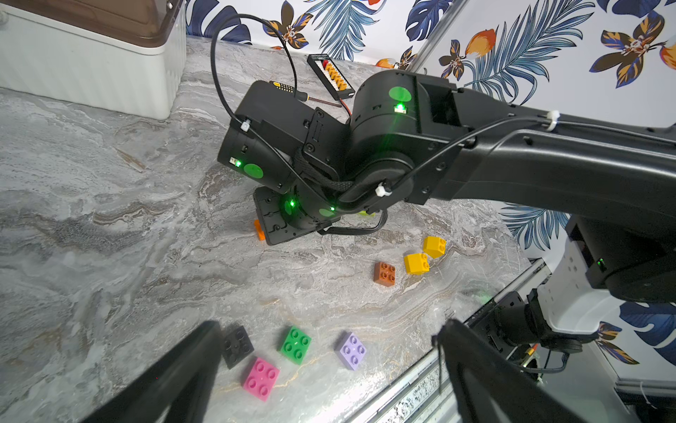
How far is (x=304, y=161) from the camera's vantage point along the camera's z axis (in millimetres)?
183

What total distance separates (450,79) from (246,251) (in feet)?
2.787

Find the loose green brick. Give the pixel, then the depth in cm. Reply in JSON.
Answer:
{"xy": [296, 344], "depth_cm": 31.1}

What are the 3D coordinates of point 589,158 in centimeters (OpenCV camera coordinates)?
(16.9, -2.6, 15.4)

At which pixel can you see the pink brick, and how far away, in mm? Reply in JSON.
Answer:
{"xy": [260, 378], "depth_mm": 281}

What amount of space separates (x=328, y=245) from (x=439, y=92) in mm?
290

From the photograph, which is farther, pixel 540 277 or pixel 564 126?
pixel 540 277

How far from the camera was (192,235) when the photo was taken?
0.334m

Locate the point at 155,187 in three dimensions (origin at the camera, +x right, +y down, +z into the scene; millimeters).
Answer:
(-258, -17, 342)

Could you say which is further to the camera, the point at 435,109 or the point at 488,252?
the point at 488,252

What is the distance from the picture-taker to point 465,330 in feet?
0.277

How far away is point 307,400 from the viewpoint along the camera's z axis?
0.305 meters

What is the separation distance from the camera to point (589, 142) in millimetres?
160

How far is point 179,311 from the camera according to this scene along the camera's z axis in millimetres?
292

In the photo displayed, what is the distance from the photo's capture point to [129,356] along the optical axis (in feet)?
0.841

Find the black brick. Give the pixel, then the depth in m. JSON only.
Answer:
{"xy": [237, 346], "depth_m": 0.284}

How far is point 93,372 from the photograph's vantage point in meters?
0.241

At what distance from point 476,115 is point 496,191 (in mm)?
56

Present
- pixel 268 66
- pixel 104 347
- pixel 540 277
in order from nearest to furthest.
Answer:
1. pixel 104 347
2. pixel 268 66
3. pixel 540 277

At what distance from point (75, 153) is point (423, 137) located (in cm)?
44.3
